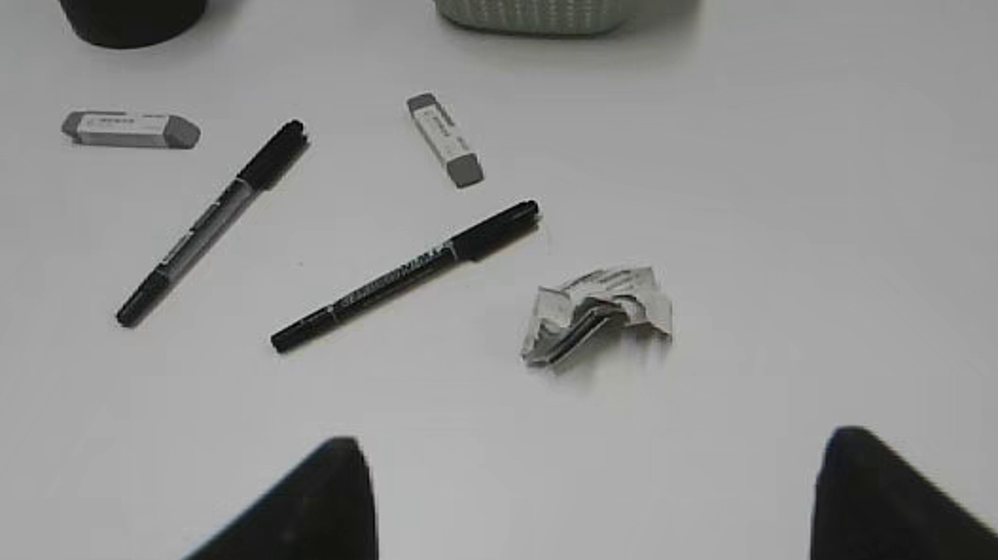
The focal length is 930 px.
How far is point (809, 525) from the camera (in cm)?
36.5
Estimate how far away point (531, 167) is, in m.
0.485
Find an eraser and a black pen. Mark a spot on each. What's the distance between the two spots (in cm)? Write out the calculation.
Eraser: pixel (430, 118), depth ≈ 49.0 cm
Black pen: pixel (485, 237), depth ≈ 44.2 cm
Gap in the image plane ≈ 7.5 cm
Depth gap = 49.0 - 44.2 = 4.8 cm
Total distance = √(gap in the image plane² + depth gap²) = √(7.5² + 4.8²) = 8.9 cm
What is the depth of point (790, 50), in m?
0.552
